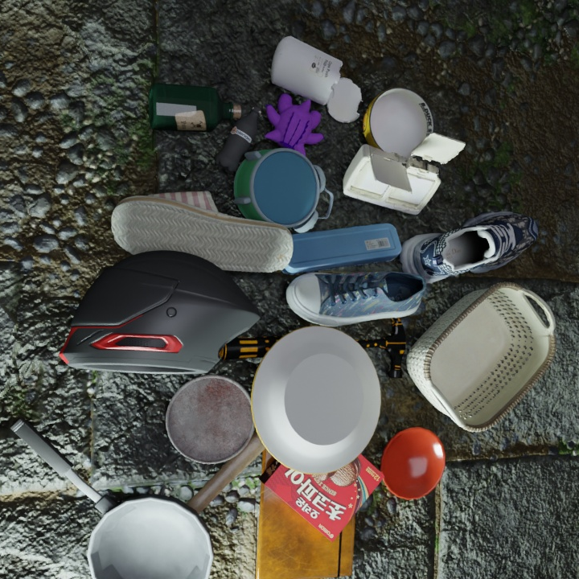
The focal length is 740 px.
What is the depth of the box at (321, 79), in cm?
116.8
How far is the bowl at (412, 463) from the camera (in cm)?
125.9
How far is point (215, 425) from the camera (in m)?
1.083
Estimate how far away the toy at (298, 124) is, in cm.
115.7
